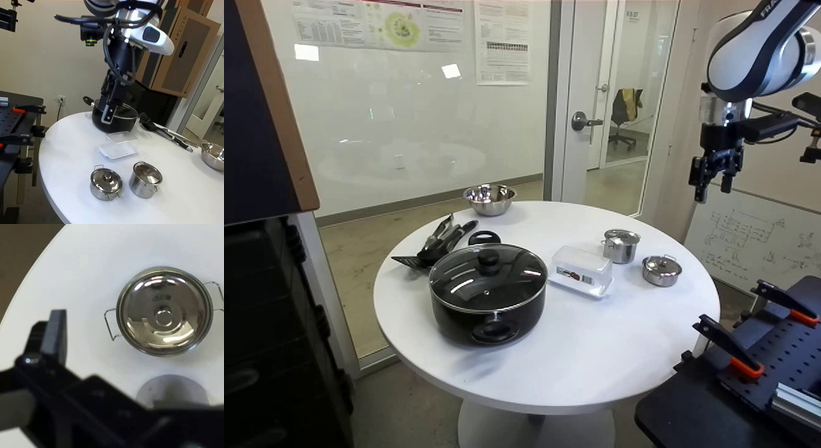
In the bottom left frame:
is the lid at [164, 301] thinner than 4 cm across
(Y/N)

N

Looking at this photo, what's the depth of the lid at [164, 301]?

34.3 cm.

